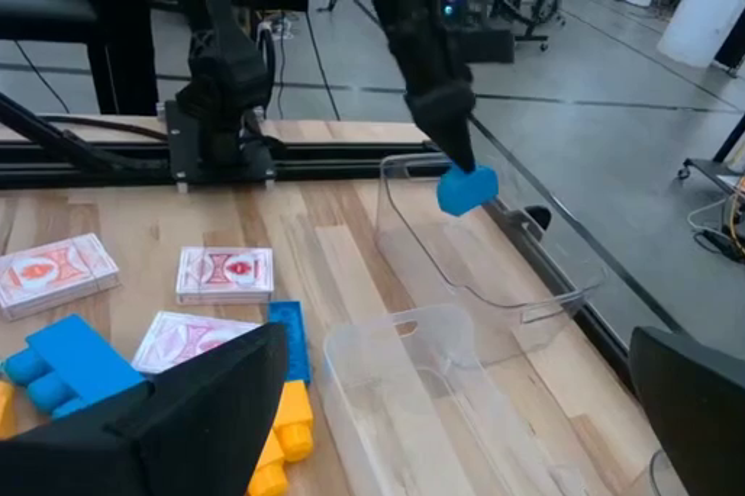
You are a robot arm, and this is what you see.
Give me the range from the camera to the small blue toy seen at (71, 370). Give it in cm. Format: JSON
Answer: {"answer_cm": 35.8}
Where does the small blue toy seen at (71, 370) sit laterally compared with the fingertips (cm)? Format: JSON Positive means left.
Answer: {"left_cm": 27.5}
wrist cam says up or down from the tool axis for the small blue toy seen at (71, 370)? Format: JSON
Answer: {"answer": "down"}
